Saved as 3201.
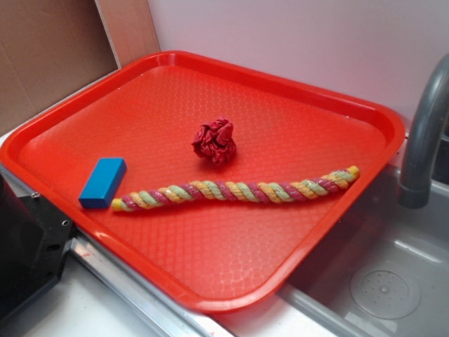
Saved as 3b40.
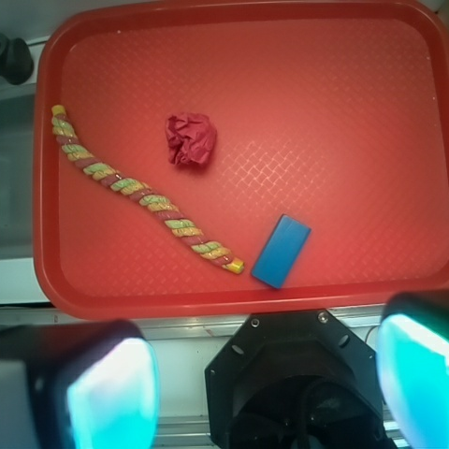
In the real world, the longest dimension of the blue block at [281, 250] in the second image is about 0.06 m.
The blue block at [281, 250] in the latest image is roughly 0.03 m across.
